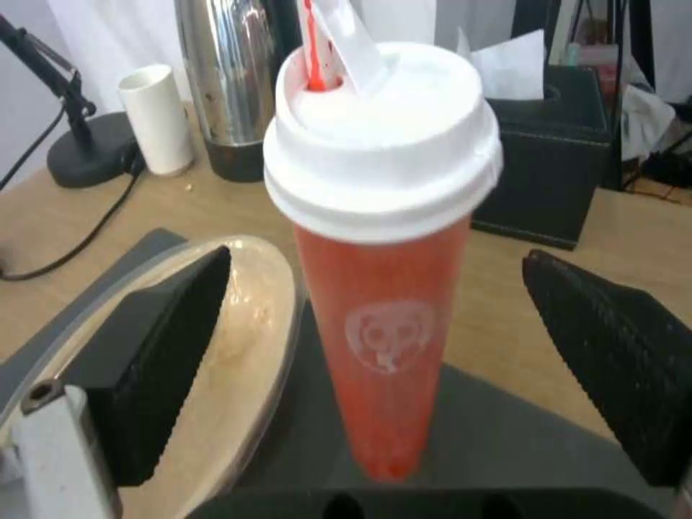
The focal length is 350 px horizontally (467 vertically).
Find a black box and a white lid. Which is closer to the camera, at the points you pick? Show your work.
Black box: pixel (556, 138), depth: about 30.4 cm
White lid: pixel (390, 166), depth: about 10.8 cm
Comparison: 10.8 < 30.4
Closer to the camera: white lid
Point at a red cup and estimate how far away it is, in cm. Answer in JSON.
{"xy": [380, 296], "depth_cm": 12.6}
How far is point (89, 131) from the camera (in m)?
0.539
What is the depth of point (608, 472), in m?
0.224
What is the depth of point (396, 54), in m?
0.143
